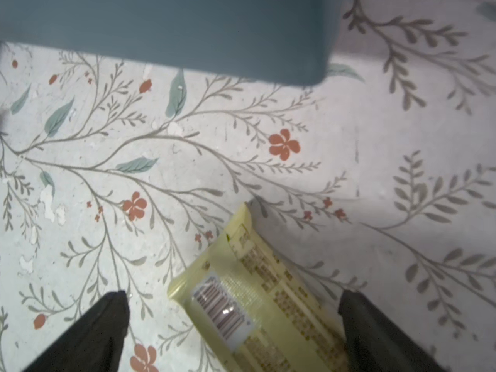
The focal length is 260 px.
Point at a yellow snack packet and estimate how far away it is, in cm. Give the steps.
Pixel: (268, 328)
Edges: (219, 359), (309, 292)
Size in pixels = √((309 - 219)² + (359 - 292)²) = 112 px
Physical size ≈ 4.2 cm
Distance from the camera = focal length · physical size / size in pixels = 260 · 4.2 / 112 = 9.8 cm
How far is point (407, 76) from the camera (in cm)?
11.1
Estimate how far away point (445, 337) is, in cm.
9.4
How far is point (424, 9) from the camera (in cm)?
11.3
